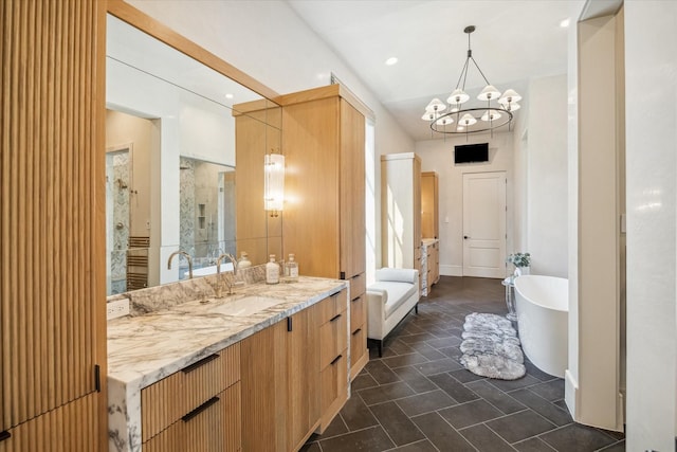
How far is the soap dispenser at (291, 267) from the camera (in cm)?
234.8
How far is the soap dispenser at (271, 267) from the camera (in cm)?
226.6
